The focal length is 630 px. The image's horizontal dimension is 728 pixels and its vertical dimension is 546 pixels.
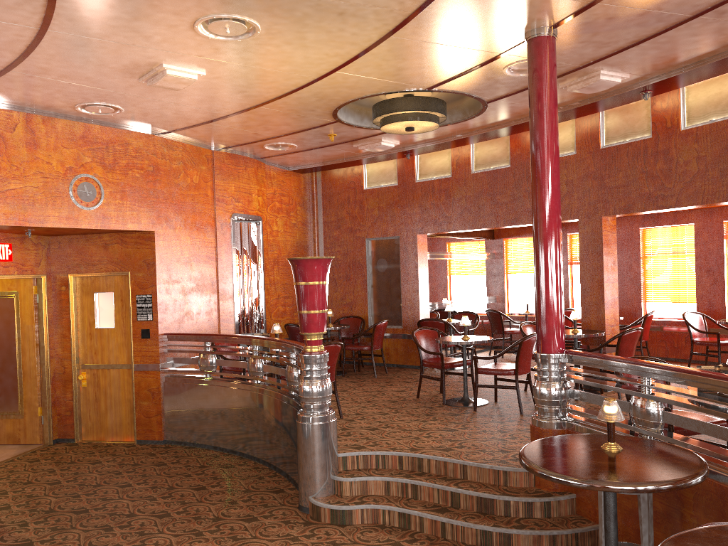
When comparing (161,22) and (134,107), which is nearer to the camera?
(161,22)

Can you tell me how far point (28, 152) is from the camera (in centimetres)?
613

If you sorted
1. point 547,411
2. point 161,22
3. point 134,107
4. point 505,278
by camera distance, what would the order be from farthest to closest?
point 505,278 > point 134,107 > point 547,411 > point 161,22

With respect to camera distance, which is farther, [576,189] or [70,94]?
[576,189]

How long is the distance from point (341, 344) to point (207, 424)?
1856mm

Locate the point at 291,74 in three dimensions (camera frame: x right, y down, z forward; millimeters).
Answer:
(-623, -1775, 5392)

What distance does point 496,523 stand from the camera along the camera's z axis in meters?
4.32

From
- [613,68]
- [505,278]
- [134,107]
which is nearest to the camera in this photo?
[613,68]

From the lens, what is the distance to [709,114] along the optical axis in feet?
20.5

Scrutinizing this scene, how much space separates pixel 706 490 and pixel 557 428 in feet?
4.02

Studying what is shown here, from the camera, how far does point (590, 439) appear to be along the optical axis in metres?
3.33

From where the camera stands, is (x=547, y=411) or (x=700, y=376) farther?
(x=547, y=411)

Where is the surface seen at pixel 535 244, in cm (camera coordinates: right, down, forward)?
(126, -28, 463)

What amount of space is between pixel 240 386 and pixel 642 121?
17.1 ft

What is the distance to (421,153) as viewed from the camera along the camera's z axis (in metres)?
8.95

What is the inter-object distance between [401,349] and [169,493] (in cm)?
491

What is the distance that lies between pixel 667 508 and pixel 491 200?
5.55m

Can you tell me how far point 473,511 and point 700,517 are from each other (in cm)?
158

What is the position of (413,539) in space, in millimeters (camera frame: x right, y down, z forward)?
(347, 1811, 4433)

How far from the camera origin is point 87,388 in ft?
24.6

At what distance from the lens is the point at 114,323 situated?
7445 millimetres

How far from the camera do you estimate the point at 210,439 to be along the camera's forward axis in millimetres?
6954

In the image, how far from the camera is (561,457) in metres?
3.03
